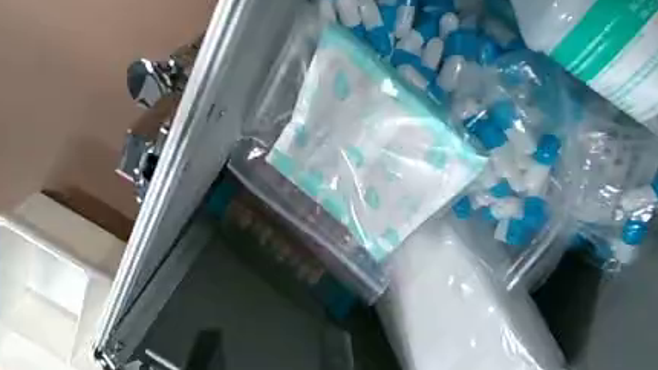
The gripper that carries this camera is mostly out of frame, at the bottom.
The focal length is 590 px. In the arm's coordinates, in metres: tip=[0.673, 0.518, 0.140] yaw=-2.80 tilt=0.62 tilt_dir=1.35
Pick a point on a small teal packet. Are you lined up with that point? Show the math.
Small teal packet: at (372, 139)
Where the gripper would land if it went straight down: (356, 185)
Gap right in the image ≈ 0.004 m
Gap up in the image ≈ 0.020 m
Image right, in the arm's axes = (cos(yaw), sin(yaw)) = (cos(-2.80), sin(-2.80)) = (-0.942, -0.335)
Image up, in the arm's axes = (-sin(yaw), cos(yaw)) = (0.335, -0.942)
Move = gap right × image right + gap up × image up = 0.004 × (-0.942, -0.335) + 0.020 × (0.335, -0.942) = (0.003, -0.020) m
Target = tip + move = (0.673, 0.518) + (0.003, -0.020) = (0.676, 0.498) m
Distance to move = √(0.003² + (-0.020)²) = 0.02022 m
Lined up (within 0.02 m)? 0.02022 ≥ 0.02, so no
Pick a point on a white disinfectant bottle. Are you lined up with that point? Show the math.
White disinfectant bottle: at (611, 9)
Where the gripper would land if it went straight down: (356, 185)
Gap right in the image ≈ 0.066 m
Gap up in the image ≈ 0.071 m
Image right, in the arm's axes = (cos(yaw), sin(yaw)) = (cos(-2.80), sin(-2.80)) = (-0.942, -0.335)
Image up, in the arm's axes = (-sin(yaw), cos(yaw)) = (0.335, -0.942)
Move = gap right × image right + gap up × image up = 0.066 × (-0.942, -0.335) + 0.071 × (0.335, -0.942) = (-0.038, -0.089) m
Target = tip + move = (0.673, 0.518) + (-0.038, -0.089) = (0.635, 0.429) m
Distance to move = √((-0.038)² + (-0.089)²) = 0.097 m
Lined up (within 0.02 m)? 0.097 ≥ 0.02, so no
